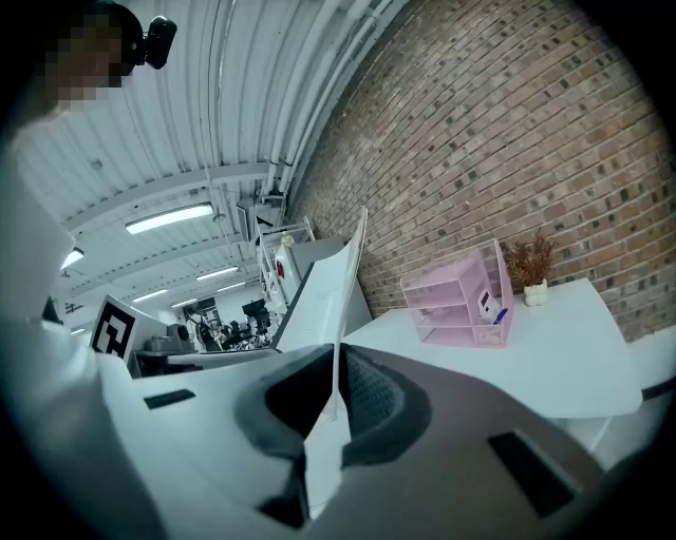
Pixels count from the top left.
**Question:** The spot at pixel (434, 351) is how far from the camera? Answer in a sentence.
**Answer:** Seen from the camera, the spot at pixel (434, 351) lies at a depth of 47.7 centimeters.

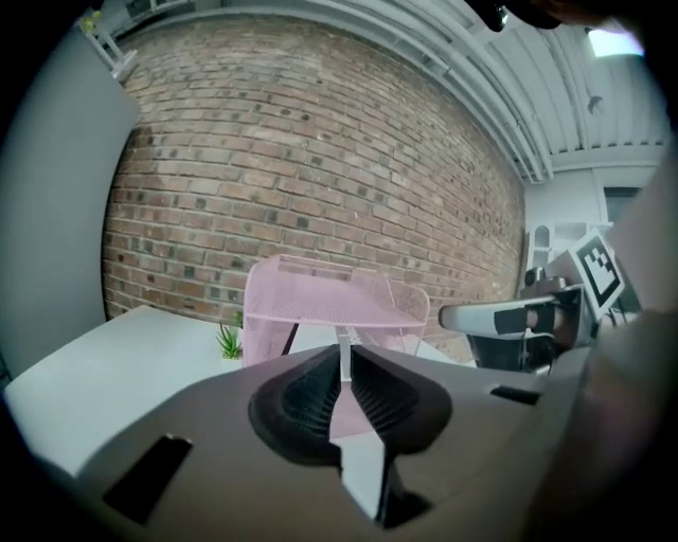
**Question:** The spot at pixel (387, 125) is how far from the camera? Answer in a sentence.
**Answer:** Seen from the camera, the spot at pixel (387, 125) lies at a depth of 57.3 centimeters.

